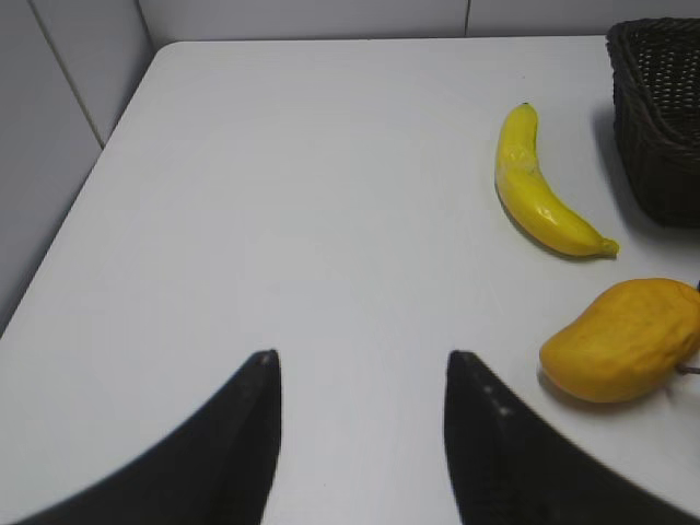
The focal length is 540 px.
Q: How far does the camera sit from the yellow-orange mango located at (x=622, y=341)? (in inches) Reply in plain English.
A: The camera is separated from the yellow-orange mango located at (x=622, y=341) by 13.8 inches.
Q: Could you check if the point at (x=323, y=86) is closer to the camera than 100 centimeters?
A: Yes.
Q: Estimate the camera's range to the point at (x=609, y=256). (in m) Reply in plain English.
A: The z-distance from the camera to the point at (x=609, y=256) is 0.463 meters.
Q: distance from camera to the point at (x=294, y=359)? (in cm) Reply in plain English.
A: The camera is separated from the point at (x=294, y=359) by 39.9 centimeters.
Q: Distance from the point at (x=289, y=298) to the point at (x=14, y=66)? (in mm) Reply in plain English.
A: The distance separating the point at (x=14, y=66) and the point at (x=289, y=298) is roughly 294 millimeters.
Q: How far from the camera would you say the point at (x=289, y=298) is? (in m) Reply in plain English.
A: Relative to the camera, the point at (x=289, y=298) sits at a depth of 0.434 meters.
